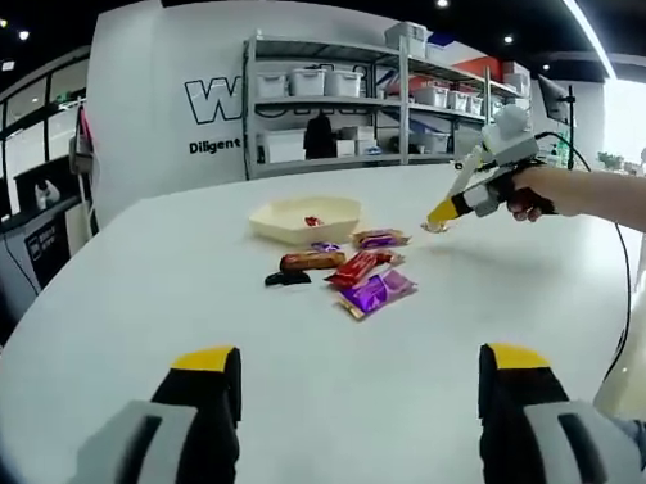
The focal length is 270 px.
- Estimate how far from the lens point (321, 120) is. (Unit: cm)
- 248.9 cm
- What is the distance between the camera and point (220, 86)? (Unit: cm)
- 221.2 cm
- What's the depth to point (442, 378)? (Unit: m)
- 0.172 m
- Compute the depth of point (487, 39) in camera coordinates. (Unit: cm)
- 289.9 cm
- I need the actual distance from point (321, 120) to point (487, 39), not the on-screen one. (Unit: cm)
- 343.4 cm
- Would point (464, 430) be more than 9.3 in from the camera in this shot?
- no
